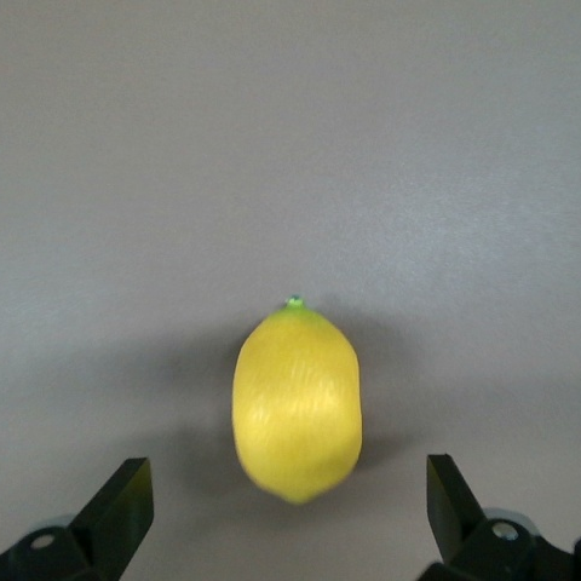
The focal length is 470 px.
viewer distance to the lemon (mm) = 199
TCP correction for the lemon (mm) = right 0, up 10
